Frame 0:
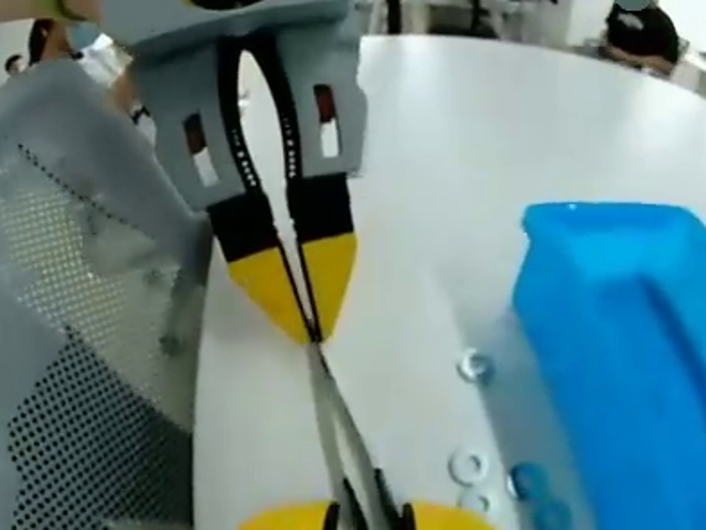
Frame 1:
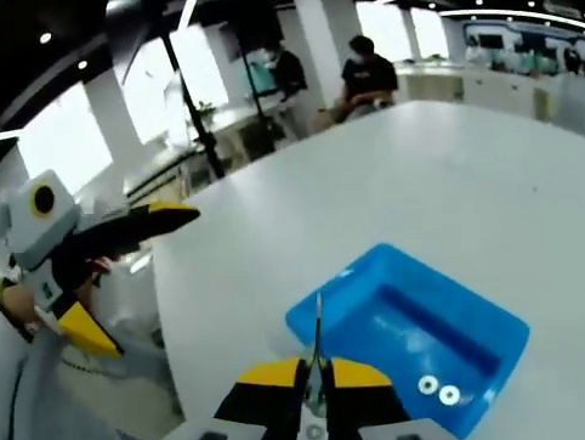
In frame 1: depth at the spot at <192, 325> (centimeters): 29.7
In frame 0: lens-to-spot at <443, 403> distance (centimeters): 14.4
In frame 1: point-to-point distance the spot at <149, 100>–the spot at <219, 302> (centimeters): 415.9
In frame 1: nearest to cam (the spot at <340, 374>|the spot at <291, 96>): spot at <340, 374>
